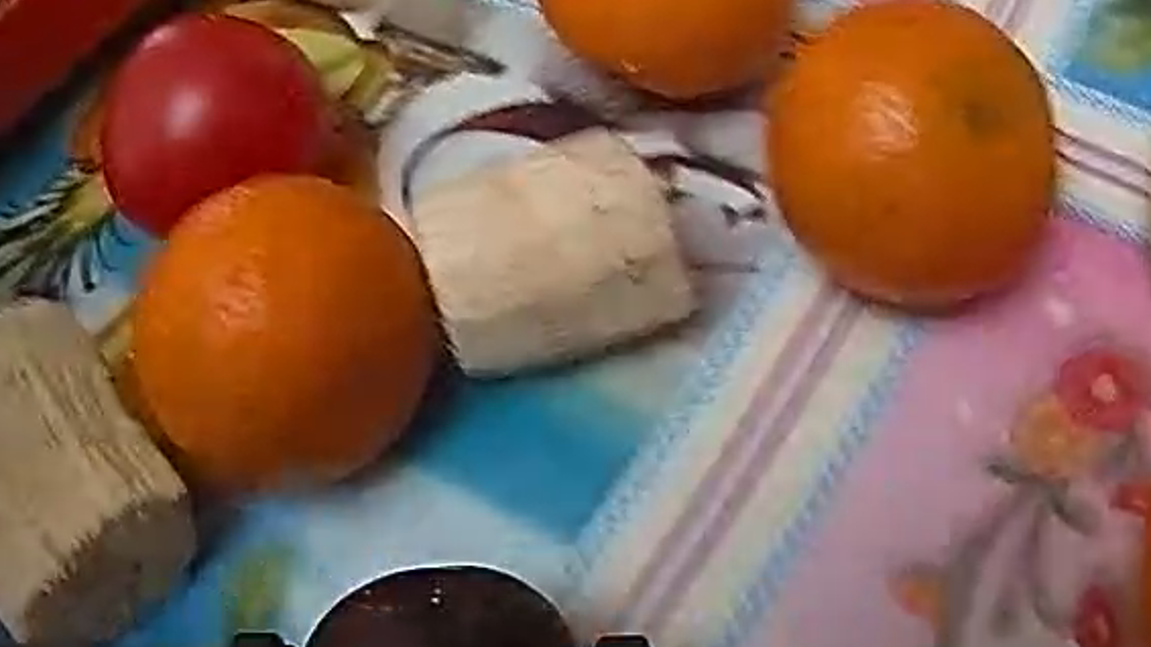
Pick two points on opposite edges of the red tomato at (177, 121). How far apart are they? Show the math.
Actual span ≈ 3.1 cm
Endpoints: (101, 153), (311, 66)
Span in the image = √((311 − 101)² + (153 − 66)²) = 227 px
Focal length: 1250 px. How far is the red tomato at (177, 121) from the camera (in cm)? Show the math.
Depth = focal length × actual span / span in the image = 1250 × 3.1 / 227 = 17.1 cm
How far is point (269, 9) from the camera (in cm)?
20.4
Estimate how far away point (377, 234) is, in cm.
13.4
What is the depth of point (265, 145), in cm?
16.0
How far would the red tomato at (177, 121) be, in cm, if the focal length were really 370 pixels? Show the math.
Depth = focal length × actual span / span in the image = 370 × 3.1 / 227 = 5.1 cm
